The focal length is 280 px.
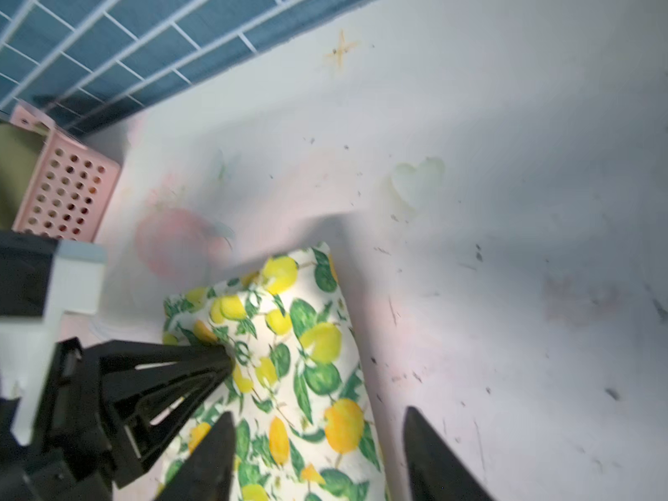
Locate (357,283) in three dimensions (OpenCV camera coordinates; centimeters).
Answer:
(1.6, 2.1, 19.2)

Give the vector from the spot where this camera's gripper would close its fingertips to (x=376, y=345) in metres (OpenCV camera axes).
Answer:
(0.034, 0.002, 0.086)

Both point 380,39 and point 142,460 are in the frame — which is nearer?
point 142,460

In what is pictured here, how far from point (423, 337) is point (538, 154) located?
112mm

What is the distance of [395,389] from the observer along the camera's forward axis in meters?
0.17

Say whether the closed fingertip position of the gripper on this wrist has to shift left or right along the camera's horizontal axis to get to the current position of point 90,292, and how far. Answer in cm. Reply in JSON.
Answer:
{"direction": "left", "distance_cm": 9.7}

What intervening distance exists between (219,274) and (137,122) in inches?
11.84

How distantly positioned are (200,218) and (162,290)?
3.38 inches

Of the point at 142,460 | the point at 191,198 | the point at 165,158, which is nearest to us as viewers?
the point at 142,460

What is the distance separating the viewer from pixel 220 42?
0.33 metres

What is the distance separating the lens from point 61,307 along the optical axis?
0.11 m

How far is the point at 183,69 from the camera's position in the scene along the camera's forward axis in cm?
37.2

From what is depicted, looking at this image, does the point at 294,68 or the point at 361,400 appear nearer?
the point at 361,400

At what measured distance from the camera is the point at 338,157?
0.22 m

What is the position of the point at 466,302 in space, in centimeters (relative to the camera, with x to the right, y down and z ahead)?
(7.3, 2.8, 16.1)

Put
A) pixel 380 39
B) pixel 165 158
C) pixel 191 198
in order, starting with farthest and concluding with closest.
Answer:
pixel 165 158, pixel 191 198, pixel 380 39

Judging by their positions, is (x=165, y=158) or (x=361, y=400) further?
(x=165, y=158)

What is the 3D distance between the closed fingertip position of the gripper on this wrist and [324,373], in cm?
6.7

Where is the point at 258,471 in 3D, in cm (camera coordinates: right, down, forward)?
(-5.0, 13.6, 17.7)

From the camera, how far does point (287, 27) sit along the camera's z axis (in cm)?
30.3

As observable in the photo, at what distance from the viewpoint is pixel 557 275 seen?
14.6cm

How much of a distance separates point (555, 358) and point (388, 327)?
0.264 ft

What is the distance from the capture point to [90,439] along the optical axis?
116mm

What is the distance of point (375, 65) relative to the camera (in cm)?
22.5

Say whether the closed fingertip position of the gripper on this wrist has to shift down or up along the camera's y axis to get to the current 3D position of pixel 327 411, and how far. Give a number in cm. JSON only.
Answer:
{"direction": "down", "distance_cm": 2.9}

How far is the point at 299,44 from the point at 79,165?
0.32 m

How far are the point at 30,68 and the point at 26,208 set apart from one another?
0.22 metres
